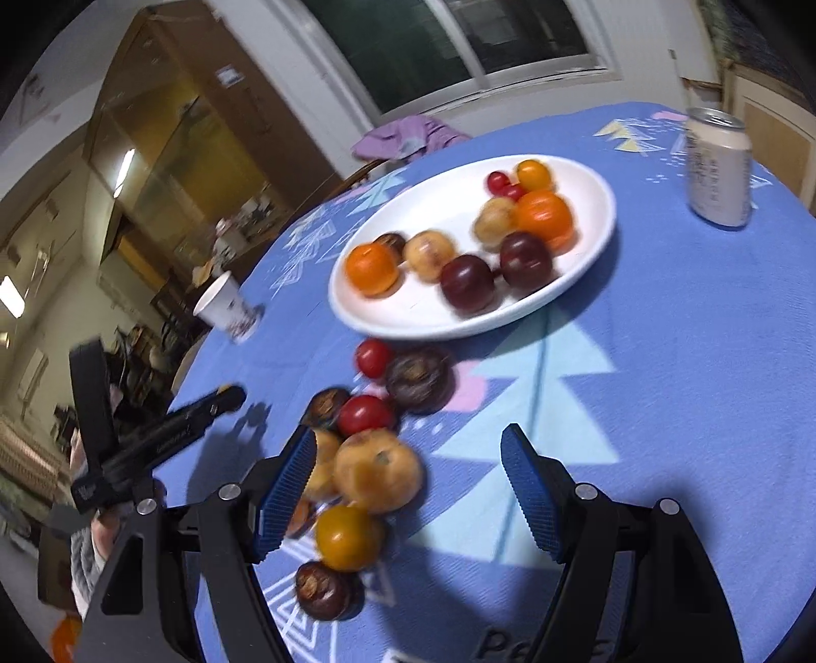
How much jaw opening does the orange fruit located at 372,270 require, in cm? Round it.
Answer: 4 cm
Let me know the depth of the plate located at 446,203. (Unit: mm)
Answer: 328 mm
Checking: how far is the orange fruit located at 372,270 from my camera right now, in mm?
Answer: 253 mm
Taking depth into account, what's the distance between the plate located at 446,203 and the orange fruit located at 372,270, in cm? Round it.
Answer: 14 cm
